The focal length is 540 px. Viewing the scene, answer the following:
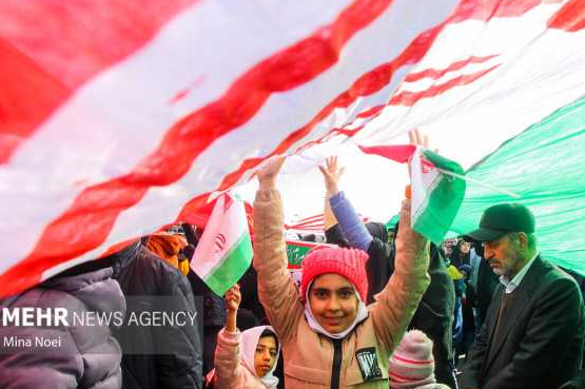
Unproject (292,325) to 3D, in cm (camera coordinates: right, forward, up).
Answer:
(0, 179, -43)

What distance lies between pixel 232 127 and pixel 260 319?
2.65 meters

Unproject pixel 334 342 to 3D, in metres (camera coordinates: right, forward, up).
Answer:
(0.13, 1.69, -0.46)

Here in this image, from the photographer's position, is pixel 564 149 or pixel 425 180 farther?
pixel 564 149

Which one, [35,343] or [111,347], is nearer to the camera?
[35,343]

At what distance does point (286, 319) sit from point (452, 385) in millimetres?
1869

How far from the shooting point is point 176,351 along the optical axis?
215 cm

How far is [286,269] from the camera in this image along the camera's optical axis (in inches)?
70.3

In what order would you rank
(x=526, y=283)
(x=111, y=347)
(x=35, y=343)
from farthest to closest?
(x=526, y=283), (x=111, y=347), (x=35, y=343)

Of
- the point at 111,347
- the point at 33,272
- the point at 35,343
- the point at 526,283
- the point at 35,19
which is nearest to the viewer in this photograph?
the point at 35,19

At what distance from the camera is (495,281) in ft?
18.9

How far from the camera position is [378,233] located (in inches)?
167

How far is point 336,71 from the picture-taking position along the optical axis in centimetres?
114

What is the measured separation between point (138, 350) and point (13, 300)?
0.77 meters

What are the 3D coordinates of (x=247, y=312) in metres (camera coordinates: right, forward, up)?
(-0.29, 3.49, -0.76)

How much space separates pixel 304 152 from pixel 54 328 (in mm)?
966

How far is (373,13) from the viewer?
1088mm

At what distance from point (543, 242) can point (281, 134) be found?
3.02 meters

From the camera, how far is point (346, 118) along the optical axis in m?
1.48

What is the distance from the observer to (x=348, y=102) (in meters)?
1.37

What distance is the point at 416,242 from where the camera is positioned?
5.29ft

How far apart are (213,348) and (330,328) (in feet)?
5.42

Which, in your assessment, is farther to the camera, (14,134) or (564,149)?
(564,149)
